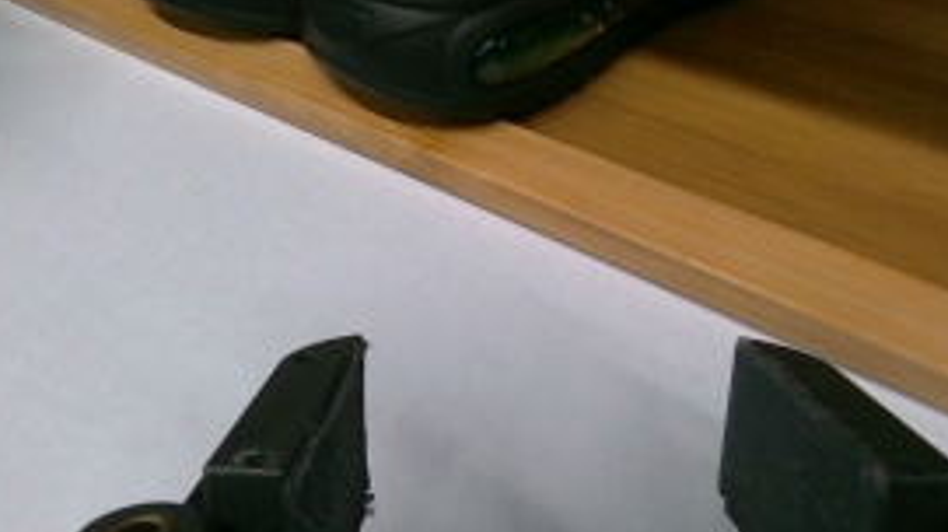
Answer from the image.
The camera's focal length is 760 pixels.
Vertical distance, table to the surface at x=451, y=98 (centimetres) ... 2
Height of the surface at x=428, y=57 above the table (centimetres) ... 3
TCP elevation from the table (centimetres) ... 3
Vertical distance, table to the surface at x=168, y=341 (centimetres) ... 0
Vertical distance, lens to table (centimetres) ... 12
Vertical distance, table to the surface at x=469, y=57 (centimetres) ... 3
